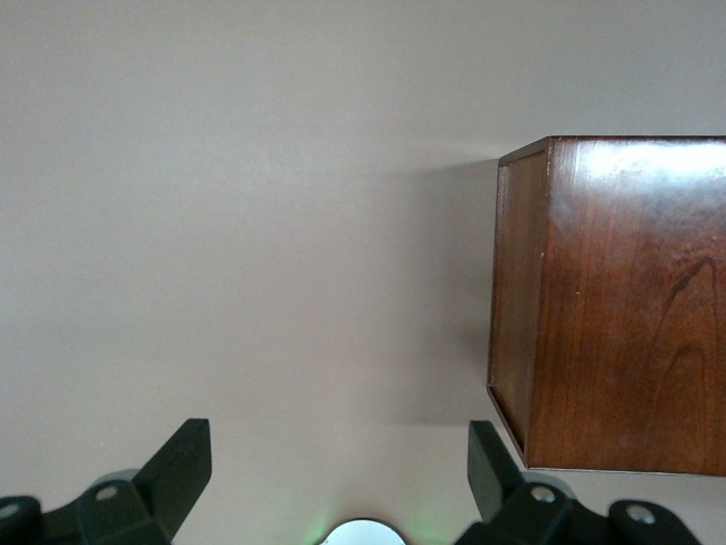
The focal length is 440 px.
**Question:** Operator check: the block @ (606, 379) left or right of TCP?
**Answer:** That's right.

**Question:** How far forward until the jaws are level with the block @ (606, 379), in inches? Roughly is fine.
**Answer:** I'd say 11 in.

